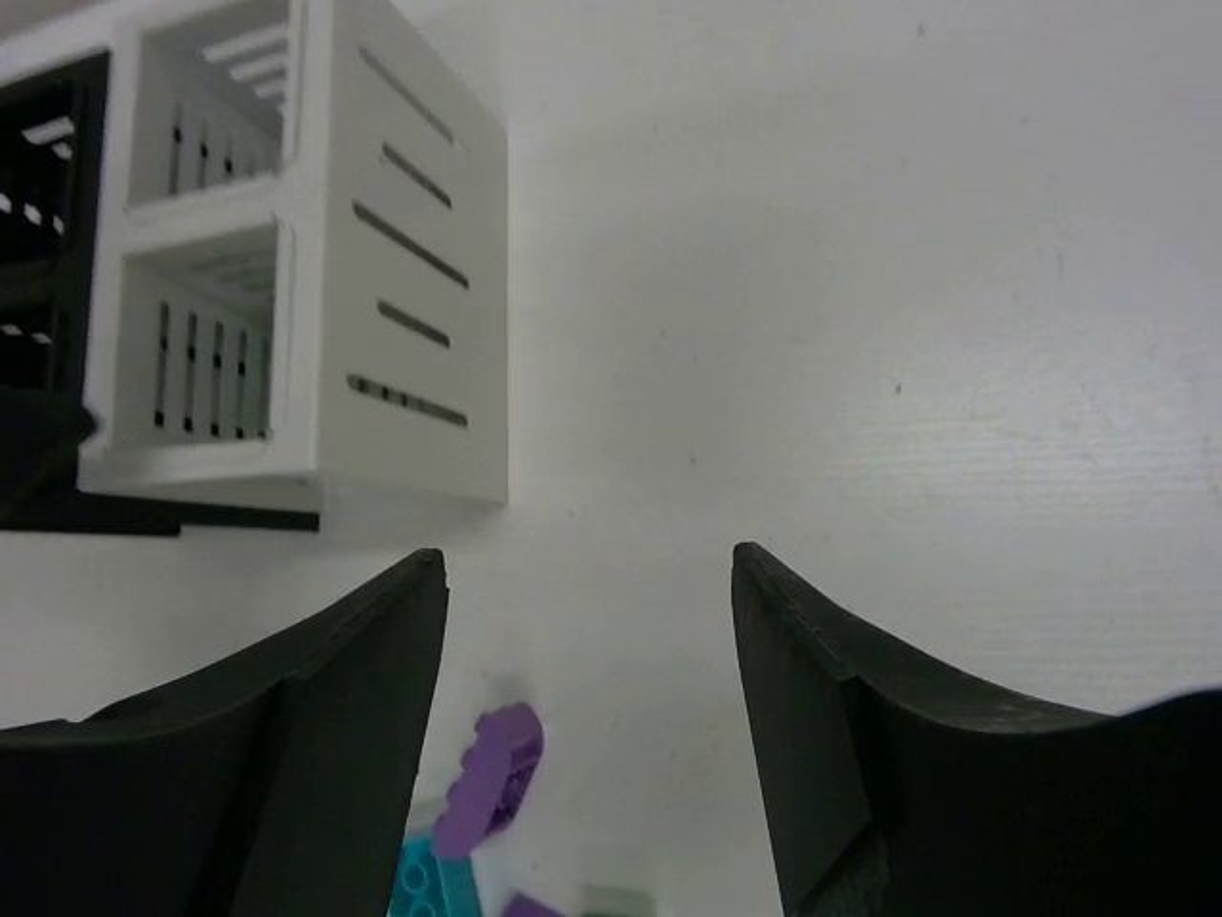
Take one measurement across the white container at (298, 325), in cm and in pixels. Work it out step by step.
Physical size ≈ 16.4 cm
Edge pixels: (98, 255), (505, 255)
Size in the image = 505 - 98 = 407 px
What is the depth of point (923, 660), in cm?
8.9
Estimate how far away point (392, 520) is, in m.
0.375
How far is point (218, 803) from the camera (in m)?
0.064
